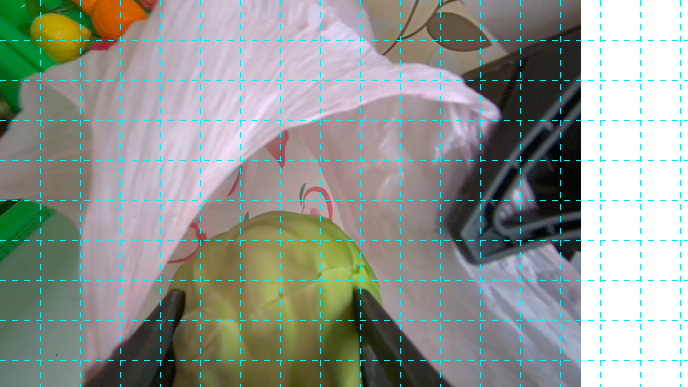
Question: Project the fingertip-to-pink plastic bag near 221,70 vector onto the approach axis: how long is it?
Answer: 2.0cm

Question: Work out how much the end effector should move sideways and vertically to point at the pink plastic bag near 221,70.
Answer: left 1.4cm, up 7.6cm

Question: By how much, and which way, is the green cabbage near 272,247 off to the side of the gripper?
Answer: right 0.2cm

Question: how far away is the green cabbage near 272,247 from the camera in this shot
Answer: 8.1cm

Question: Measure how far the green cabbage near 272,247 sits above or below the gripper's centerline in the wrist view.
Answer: up 2.8cm

